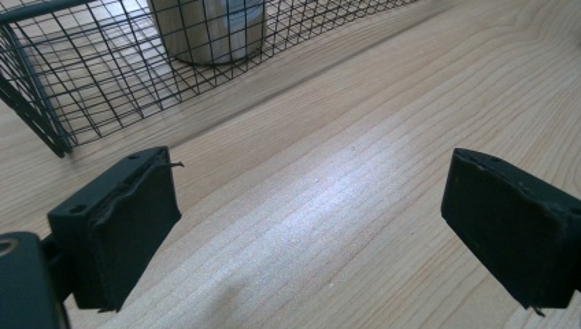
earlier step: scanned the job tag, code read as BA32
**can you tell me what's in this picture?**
a wire mesh basket with a metallic can-like cylinder in it sits on a light wood-look surface, with two gripper fingers at the sides.

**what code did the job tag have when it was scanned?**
it was BA32

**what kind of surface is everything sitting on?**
it's a light wood-grain tabletop.

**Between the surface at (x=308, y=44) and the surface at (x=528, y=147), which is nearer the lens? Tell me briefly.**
The closer one is the surface at (x=528, y=147).

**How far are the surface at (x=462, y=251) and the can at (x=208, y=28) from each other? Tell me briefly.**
roughly 0.205 m

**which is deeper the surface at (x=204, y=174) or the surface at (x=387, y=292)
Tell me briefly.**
Farther: the surface at (x=204, y=174)

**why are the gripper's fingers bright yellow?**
they're not yellow, they're black

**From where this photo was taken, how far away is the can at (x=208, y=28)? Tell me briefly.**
Roughly 0.199 m.

